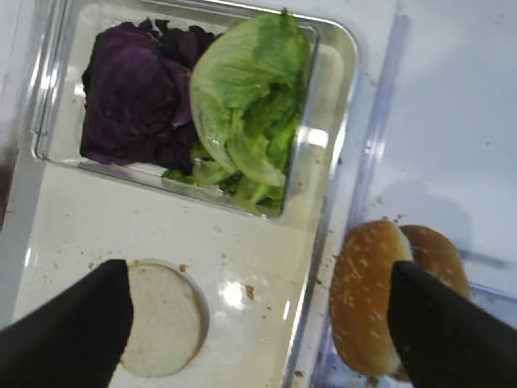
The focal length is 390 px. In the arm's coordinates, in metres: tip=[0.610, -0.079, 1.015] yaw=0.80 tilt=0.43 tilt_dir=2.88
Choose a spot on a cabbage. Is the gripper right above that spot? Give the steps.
Cabbage: pixel (137, 74)
Going straight down, the gripper lands at: (312, 222)
Error right in the picture ≈ -0.122 m
Error up in the picture ≈ 0.109 m
Picture right, in the arm's axes = (cos(yaw), sin(yaw)) = (cos(0.80), sin(0.80)) = (0.697, 0.717)
Picture up, in the arm's axes = (-sin(yaw), cos(yaw)) = (-0.717, 0.697)
Move = error right * picture right + error up * picture up = -0.122 * (0.697, 0.717) + 0.109 * (-0.717, 0.697) = (-0.163, -0.012) m
Target = tip + move = (0.610, -0.079) + (-0.163, -0.012) = (0.447, -0.091) m
Length of the move = sqrt((-0.163)^2 + (-0.012)^2) = 0.163 m
Lined up (within 0.02 m)? 0.163 >= 0.02, so no
